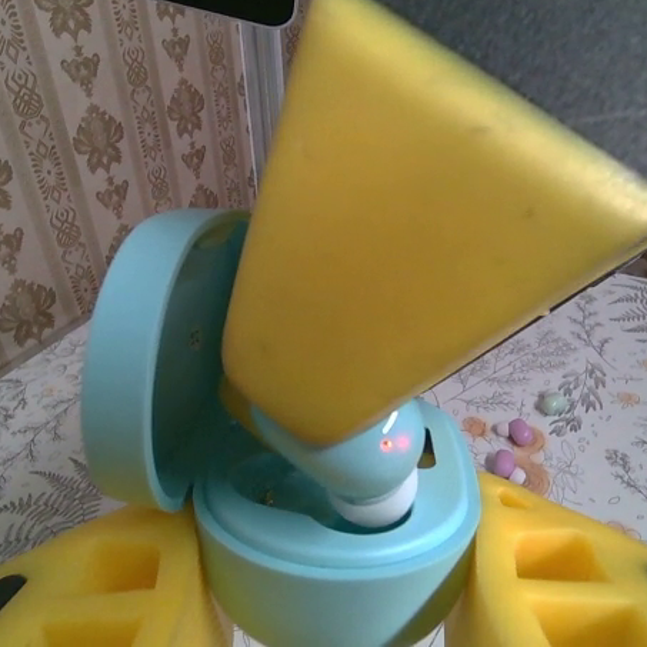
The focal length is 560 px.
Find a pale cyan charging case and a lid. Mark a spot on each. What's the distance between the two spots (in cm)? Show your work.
Pale cyan charging case: at (306, 579), depth ~ 5.9 cm
Lid: at (153, 350), depth ~ 5.7 cm
Difference across the image ~ 2.9 cm
Depth difference = 5.9 - 5.7 = 0.2 cm
Total distance = sqrt(difference across the image**2 + depth difference**2) = sqrt(2.9**2 + 0.2**2) = 2.9 cm
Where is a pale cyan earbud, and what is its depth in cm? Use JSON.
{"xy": [369, 472], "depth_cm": 5.8}
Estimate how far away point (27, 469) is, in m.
0.42
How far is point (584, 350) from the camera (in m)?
0.52
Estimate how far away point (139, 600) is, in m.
0.06
